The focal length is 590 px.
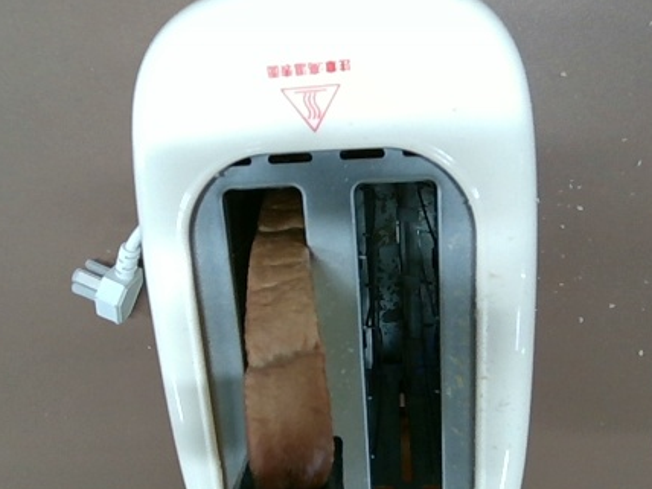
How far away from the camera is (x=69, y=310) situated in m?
0.383

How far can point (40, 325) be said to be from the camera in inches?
15.30

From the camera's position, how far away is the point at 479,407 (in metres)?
0.192

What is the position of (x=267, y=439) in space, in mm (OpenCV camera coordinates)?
(-13, 44, 132)

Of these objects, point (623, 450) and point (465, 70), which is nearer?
point (465, 70)

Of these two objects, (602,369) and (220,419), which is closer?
(220,419)

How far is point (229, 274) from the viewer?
19.3cm

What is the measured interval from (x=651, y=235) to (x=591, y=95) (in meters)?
0.088

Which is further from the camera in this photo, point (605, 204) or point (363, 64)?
point (605, 204)

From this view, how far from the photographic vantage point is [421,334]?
20.1cm

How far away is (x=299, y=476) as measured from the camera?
0.427 feet

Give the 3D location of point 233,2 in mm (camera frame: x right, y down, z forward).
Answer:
(-26, -69, 169)

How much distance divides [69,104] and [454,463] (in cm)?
28.9

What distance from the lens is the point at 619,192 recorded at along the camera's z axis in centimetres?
32.8

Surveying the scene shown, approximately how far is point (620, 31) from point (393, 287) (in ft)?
0.689

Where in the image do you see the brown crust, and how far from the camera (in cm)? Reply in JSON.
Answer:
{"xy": [284, 363], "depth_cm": 13.9}

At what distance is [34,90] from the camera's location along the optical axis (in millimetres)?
345

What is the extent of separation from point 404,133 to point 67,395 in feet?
1.092
